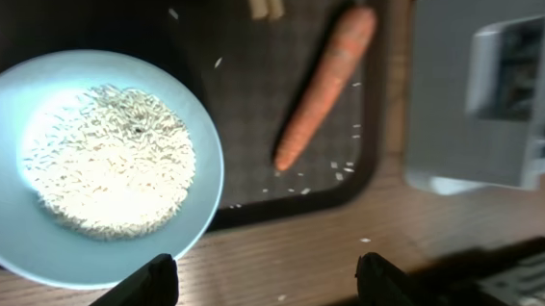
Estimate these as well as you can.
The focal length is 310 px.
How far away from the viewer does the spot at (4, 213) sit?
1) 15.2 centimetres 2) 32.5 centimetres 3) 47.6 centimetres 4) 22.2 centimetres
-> 1
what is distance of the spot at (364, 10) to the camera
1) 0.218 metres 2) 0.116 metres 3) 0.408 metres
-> 1
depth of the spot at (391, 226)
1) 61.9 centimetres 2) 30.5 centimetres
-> 2
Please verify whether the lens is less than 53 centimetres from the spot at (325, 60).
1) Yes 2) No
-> 1
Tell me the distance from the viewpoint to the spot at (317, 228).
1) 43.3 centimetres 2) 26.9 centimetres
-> 2
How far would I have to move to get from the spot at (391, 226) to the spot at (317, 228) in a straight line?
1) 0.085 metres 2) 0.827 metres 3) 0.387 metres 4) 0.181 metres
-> 1
